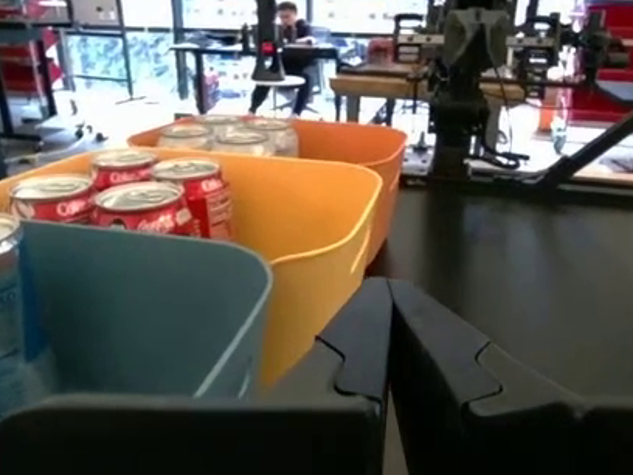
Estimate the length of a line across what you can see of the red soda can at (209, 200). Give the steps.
True span ≈ 7.0 cm
Edge pixels: (176, 158), (230, 227)
Apparent span = √((230 - 176)² + (227 - 158)²) = 88 px
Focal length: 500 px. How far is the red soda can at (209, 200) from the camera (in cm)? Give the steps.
Distance from the camera = focal length · true span / apparent span = 500 · 7.0 / 88 = 39.8 cm
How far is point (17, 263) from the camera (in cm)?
25.7
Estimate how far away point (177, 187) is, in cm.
37.6
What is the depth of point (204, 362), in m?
0.319
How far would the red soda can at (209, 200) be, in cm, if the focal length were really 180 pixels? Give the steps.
Distance from the camera = focal length · true span / apparent span = 180 · 7.0 / 88 = 14.3 cm
